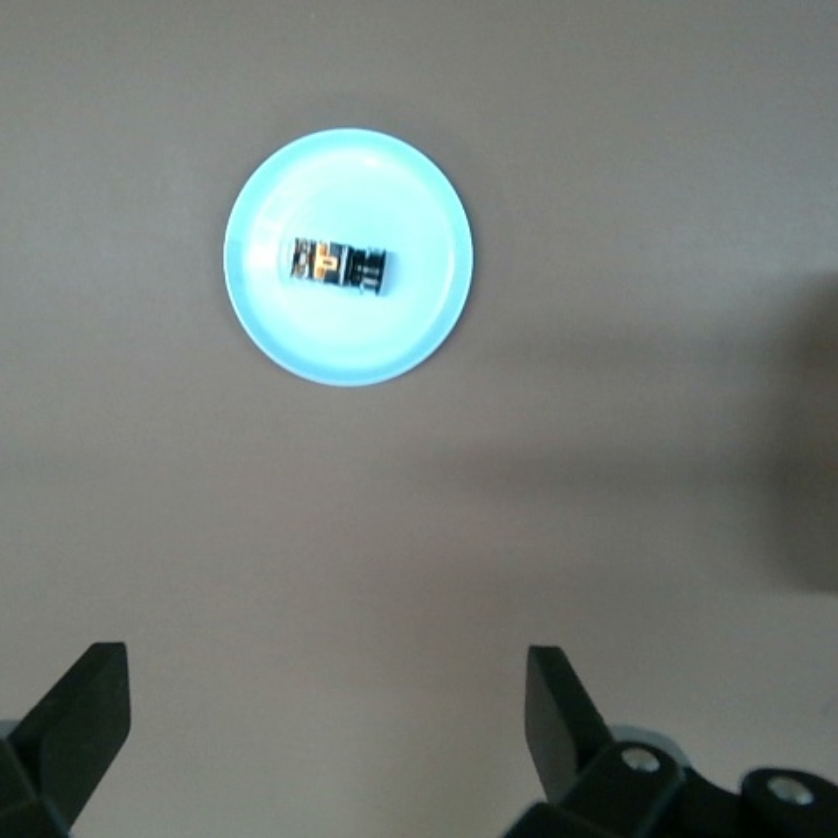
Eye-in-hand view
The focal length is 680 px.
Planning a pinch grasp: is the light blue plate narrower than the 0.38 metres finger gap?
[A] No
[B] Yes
[B] Yes

